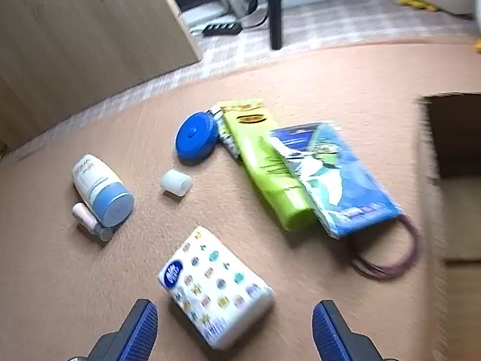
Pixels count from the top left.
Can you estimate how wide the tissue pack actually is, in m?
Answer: 0.053 metres
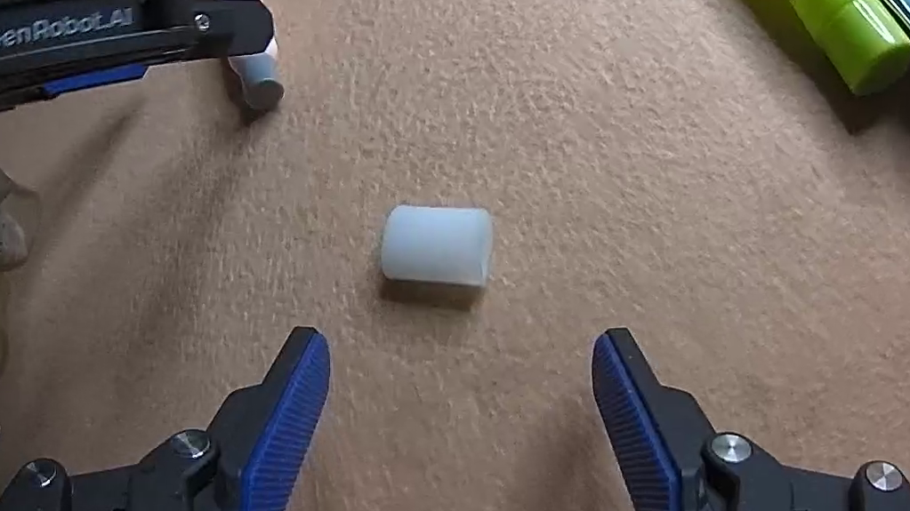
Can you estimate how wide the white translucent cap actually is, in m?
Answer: 0.021 metres
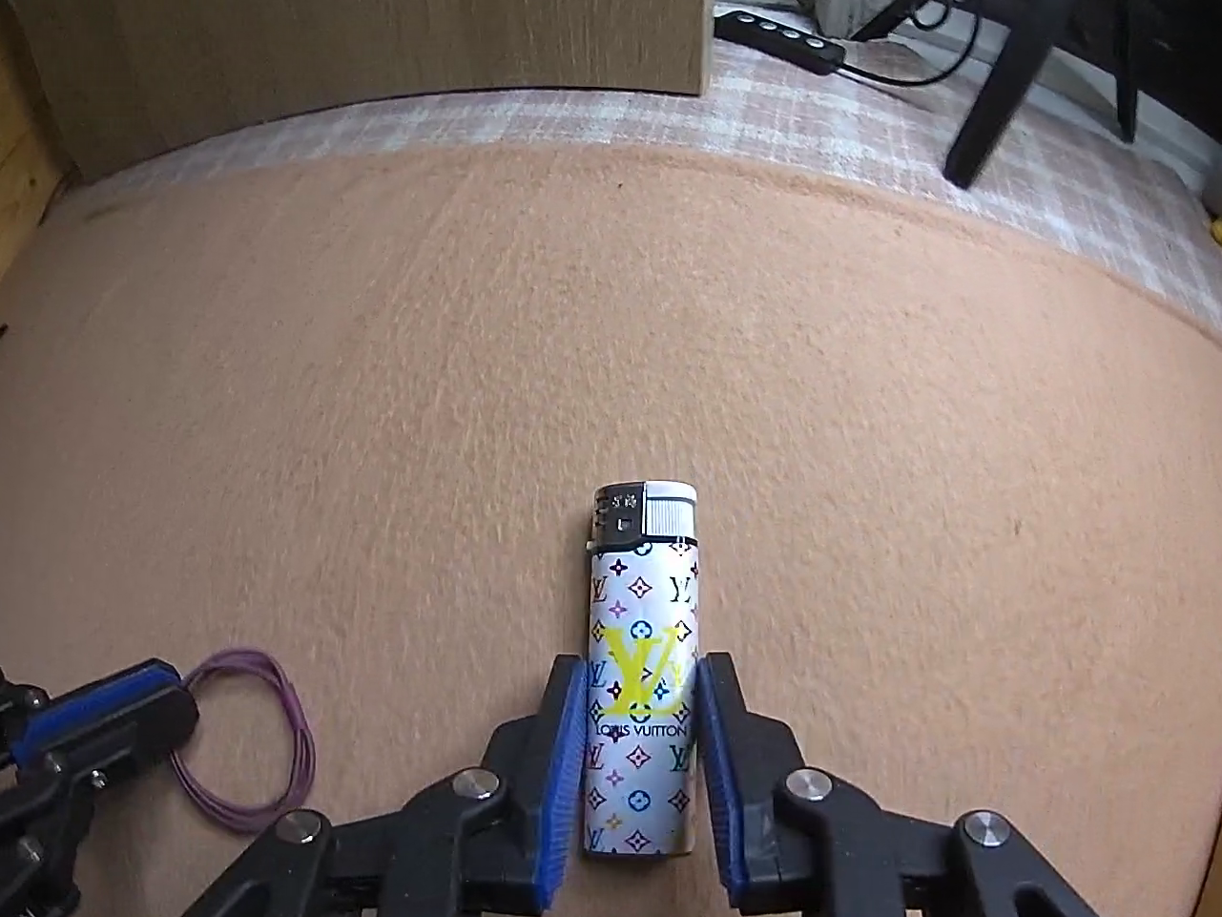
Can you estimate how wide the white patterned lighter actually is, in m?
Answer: 0.021 metres
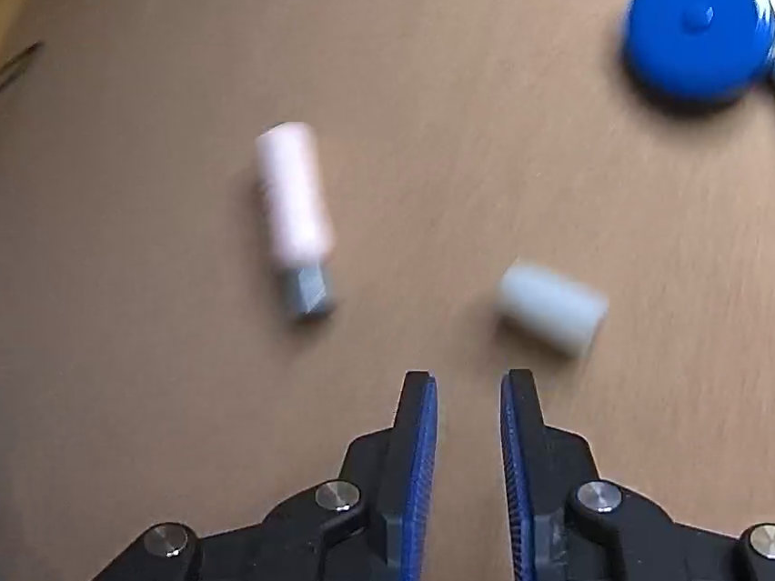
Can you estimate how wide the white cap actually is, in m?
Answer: 0.020 metres
